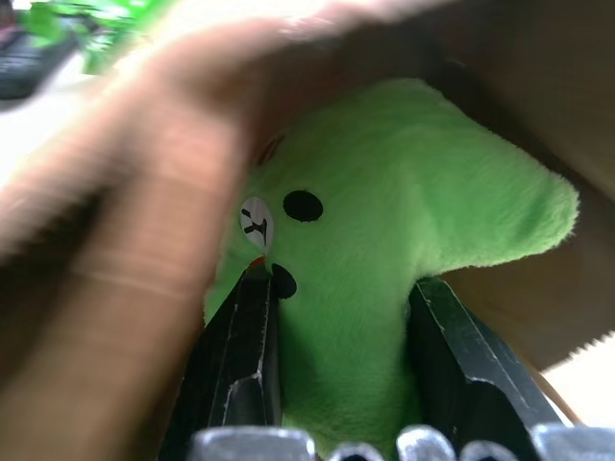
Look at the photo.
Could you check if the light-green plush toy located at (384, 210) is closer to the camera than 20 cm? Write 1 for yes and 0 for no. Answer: 1
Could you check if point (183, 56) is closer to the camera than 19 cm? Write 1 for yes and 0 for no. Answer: 1
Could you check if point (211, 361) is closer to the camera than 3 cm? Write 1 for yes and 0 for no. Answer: 0
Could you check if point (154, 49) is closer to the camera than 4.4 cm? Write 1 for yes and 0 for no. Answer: 0
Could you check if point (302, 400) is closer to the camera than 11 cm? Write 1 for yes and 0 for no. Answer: 1
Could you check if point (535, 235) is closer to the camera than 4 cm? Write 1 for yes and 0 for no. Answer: 0
